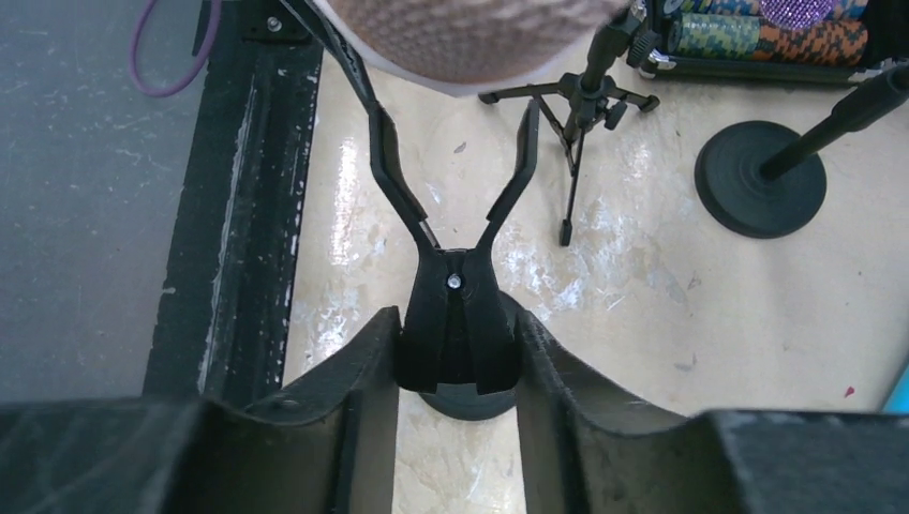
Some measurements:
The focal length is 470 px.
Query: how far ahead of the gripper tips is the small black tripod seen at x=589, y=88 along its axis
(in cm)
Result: 23.5cm.
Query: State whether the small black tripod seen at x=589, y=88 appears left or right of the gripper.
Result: Right.
